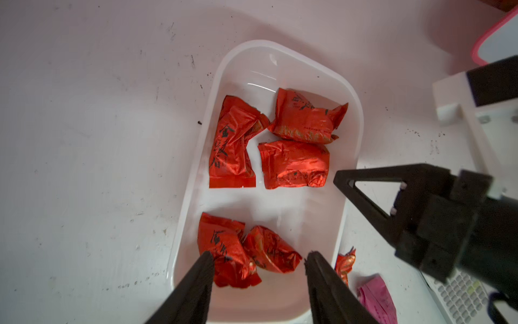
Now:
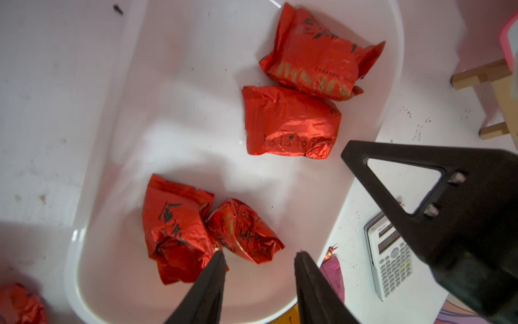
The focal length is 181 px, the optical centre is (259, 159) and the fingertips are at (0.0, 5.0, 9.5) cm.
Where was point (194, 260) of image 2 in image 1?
[235, 272]
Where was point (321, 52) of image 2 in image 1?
[306, 117]
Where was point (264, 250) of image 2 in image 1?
[287, 263]
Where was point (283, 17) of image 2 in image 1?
[279, 97]
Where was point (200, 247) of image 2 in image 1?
[239, 260]
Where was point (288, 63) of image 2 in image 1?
[286, 125]
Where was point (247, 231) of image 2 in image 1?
[273, 249]
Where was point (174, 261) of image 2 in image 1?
[223, 273]
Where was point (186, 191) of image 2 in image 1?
[225, 223]
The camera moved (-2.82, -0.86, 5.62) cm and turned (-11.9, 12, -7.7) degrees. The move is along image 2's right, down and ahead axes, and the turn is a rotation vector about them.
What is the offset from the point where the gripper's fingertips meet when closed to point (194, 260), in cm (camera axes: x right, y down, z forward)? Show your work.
Same point in image 1: (235, 272)
Lens distortion: small
Without the rotation = (235, 272) rotated by (11.9, -12, 7.7) degrees = (187, 223)
Shift in y = 223 - 260 = -37 px
Pixels from centre = 223 - 159 = 64 px
Depth = (focal length * move down - pixels from centre * move ahead) / shift = (181 * (-0.86) - 64 * 5.62) / (-37) = (-155.66 - 359.68) / (-37) = -515.34 / (-37) = 13.9 cm
Right of the camera ≈ -5.0 cm
Down from the camera ≈ 7.2 cm
Offset = (right, down, depth) - fingertips = (-5.0, 7.2, 13.9) - (0.0, 5.0, 9.5) = (-5.0, 2.2, 4.4) cm
Would closing now pinch that exact spot? no
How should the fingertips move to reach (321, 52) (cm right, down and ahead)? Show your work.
Same point in image 1: (306, 117)
Lens distortion: small
Without the rotation = (306, 117) rotated by (11.9, -12, 7.7) degrees = (277, 82)
Shift in x = 277 - 321 = -44 px
Pixels from centre = 277 - 259 = 18 px
Depth = (focal length * move right - pixels from centre * move ahead) / shift = (181 * (-2.82) - 18 * 5.62) / (-44) = (-510.42 - 101.16) / (-44) = -611.58 / (-44) = 13.9 cm
Right of the camera ≈ 4.7 cm
Down from the camera ≈ -7.7 cm
Offset = (right, down, depth) - fingertips = (4.7, -7.7, 13.9) - (0.0, 5.0, 9.5) = (4.7, -12.7, 4.4) cm
Would closing now pinch that exact spot? no
